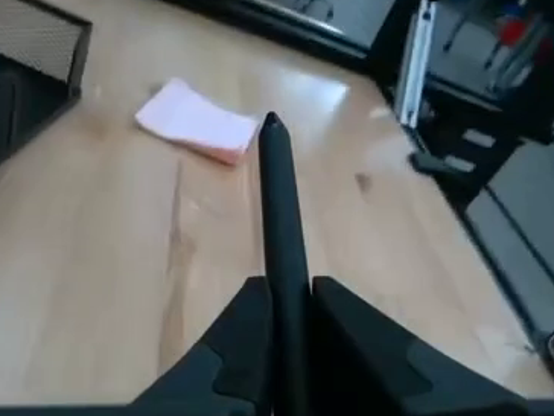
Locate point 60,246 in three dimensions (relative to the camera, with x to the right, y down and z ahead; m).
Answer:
(-0.097, 0.017, 0.214)

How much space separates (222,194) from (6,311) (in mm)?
146

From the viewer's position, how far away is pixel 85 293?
200 millimetres

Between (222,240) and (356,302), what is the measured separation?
17.8 cm

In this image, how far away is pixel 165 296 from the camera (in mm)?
217

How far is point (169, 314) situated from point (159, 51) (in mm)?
285

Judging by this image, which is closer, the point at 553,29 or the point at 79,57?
the point at 79,57

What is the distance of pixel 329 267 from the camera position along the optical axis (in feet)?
0.939

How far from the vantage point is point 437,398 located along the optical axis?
0.193ft

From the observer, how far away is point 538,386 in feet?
0.923

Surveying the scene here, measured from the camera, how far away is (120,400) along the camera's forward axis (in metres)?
0.171

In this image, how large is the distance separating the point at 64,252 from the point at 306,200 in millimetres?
167

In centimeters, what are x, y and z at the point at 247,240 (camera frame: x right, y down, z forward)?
(-1.7, 1.8, 27.4)

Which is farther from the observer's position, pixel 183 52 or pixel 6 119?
pixel 183 52

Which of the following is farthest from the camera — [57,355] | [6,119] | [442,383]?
[6,119]

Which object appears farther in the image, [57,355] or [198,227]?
[198,227]

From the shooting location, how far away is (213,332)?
7.8cm

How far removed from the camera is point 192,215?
270 millimetres

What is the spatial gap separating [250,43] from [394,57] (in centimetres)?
17.9

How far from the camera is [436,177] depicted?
0.452m

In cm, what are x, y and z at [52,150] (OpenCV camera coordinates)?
(-12.4, -3.2, 26.3)

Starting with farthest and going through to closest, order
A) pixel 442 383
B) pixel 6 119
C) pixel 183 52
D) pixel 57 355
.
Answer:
1. pixel 183 52
2. pixel 6 119
3. pixel 57 355
4. pixel 442 383

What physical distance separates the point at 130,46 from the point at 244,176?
17.4cm
